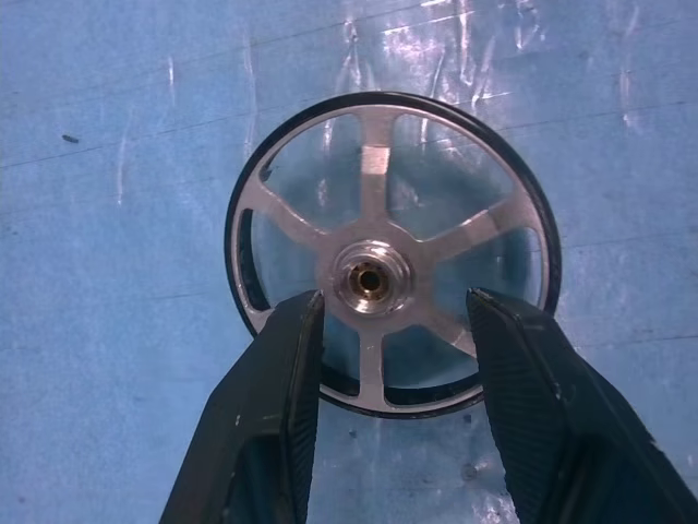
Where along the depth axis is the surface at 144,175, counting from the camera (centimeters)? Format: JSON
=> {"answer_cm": 14.3}
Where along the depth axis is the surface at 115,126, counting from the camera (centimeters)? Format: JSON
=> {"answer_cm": 14.4}
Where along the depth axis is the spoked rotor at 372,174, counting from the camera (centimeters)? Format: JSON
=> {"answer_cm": 11.1}
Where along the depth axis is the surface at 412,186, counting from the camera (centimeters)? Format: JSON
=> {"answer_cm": 12.2}
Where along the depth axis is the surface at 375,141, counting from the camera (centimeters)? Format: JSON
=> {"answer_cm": 10.9}
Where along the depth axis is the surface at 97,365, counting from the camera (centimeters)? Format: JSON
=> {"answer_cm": 15.3}
